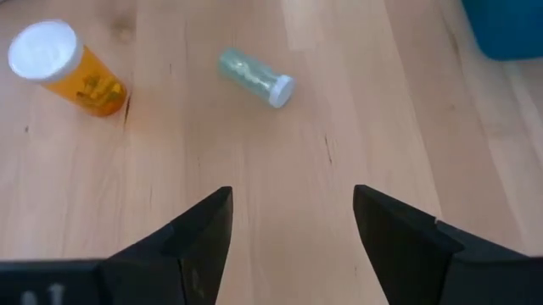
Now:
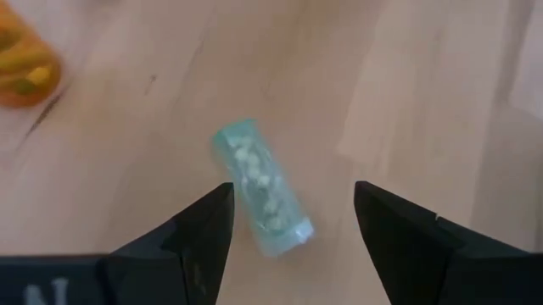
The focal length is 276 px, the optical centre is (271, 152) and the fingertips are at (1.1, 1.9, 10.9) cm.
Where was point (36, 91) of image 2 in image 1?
[118, 99]
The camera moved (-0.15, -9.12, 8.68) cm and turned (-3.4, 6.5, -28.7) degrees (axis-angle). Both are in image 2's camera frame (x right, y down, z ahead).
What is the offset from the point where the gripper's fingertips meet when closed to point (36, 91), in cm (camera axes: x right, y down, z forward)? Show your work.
In image 1: (118, 99)
Lens distortion: small
Without the rotation = (118, 99) rotated by (3.4, -6.5, 28.7) degrees = (125, -3)
Parallax in y = -3 - 91 = -94 px
Pixels from centre = -3 - 152 = -155 px
Depth = (focal length × move down - pixels from centre × move ahead) / parallax = (276 × (-9.12) - (-155) × 8.68) / (-94) = (-2517.12 - (-1345.4)) / (-94) = -1171.72 / (-94) = 12.5 cm
Right of the camera ≈ -10.8 cm
Down from the camera ≈ -2.8 cm
Offset = (right, down, depth) - fingertips = (-10.8, -2.8, 12.5) - (1.1, 1.9, 10.9) = (-11.9, -4.7, 1.6) cm
Between the fingers? no
